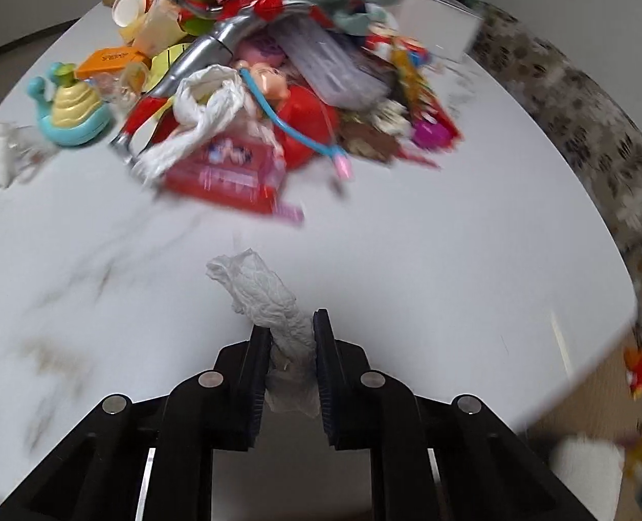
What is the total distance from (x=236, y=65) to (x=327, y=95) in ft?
0.21

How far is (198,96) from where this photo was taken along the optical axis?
15.6 centimetres

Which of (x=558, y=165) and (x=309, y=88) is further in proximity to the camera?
(x=558, y=165)

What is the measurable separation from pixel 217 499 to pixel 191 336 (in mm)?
89

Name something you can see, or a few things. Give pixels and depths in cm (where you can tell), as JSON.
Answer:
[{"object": "crumpled white tissue", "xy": [263, 292]}, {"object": "clear wrapper", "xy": [7, 155]}, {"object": "white marble table", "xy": [87, 272], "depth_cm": 15.2}, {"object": "teal snail toy", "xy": [71, 111], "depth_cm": 16.4}, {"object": "floral sofa", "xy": [598, 160]}]

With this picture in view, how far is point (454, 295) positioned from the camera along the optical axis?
204 mm

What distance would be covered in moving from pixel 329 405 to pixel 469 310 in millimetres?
155

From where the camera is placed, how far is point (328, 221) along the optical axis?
0.686ft

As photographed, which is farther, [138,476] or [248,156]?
[248,156]

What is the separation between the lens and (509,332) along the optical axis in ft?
0.65

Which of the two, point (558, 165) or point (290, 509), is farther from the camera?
point (558, 165)

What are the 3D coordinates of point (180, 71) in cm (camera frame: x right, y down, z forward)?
(-8.2, -11.2, 14.9)

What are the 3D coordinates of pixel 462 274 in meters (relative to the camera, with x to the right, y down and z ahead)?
(0.104, 0.011, 0.214)

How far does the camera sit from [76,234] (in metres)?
0.16

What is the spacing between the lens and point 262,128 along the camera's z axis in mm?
177

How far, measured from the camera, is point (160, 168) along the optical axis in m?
0.15

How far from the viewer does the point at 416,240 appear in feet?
0.72
